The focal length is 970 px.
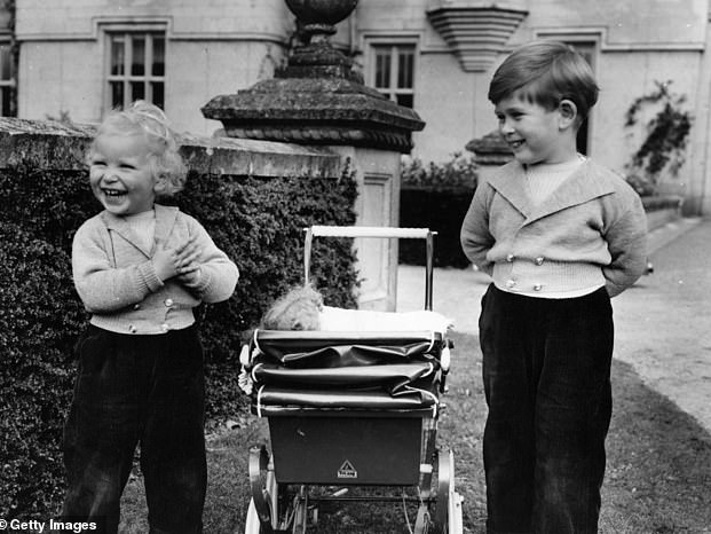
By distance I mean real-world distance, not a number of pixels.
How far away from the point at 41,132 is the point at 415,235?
1.42 m

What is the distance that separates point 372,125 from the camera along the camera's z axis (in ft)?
19.3

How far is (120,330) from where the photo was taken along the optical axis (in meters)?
3.01

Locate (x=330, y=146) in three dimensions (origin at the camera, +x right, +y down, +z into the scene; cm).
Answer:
(-15, -74, 589)

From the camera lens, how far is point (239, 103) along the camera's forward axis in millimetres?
5870

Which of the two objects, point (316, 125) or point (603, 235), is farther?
point (316, 125)

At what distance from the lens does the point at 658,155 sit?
61.0ft

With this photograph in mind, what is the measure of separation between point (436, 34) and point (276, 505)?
53.2 feet

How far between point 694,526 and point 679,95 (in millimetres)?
16030

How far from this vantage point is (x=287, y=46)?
57.1ft

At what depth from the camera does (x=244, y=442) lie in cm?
472

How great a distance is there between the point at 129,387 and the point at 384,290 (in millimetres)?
3610

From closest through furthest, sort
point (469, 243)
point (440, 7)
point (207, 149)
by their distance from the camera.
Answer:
point (469, 243), point (207, 149), point (440, 7)

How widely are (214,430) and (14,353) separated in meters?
1.71

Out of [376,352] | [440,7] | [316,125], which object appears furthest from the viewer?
[440,7]

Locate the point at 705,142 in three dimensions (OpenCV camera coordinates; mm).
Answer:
(6931, -2458, 19153)

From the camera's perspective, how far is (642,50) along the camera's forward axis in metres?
18.4

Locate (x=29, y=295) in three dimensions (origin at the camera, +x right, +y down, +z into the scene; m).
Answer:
(-1.13, 0.10, 3.34)

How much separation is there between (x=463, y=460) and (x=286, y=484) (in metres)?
1.72

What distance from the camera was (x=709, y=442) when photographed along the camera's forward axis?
494cm

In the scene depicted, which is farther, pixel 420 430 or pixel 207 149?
pixel 207 149

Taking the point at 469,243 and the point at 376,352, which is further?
the point at 469,243

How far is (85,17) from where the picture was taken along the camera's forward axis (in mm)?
18319
